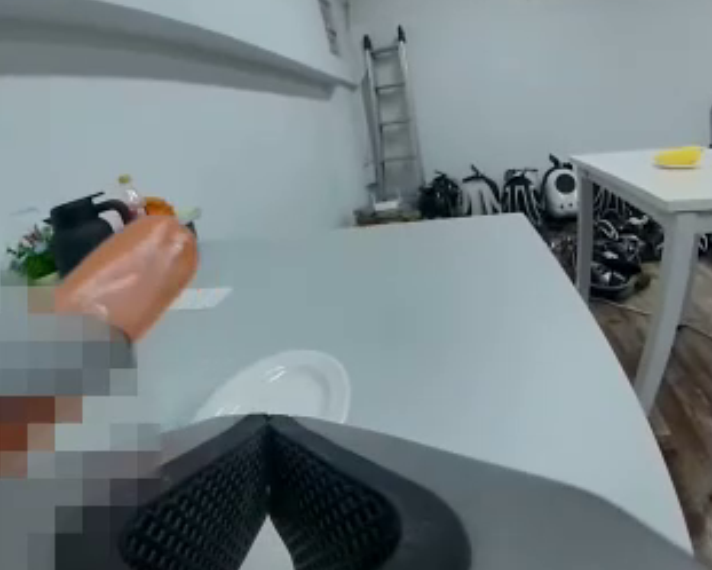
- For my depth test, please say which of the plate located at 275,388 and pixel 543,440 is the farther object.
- the plate located at 275,388
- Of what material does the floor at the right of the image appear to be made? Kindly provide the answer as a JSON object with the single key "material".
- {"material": "wood"}
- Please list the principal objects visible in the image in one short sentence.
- The image shows two white tables, a white plate, a shiny orange-pink object, a black jug, a bottle, a plant, a ladder, a yellow item and a pile of black and white equipment.
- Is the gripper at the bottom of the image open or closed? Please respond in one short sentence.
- The gripper is closed, as the tips of its fingers meet.
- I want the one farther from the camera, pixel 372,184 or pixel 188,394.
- pixel 372,184
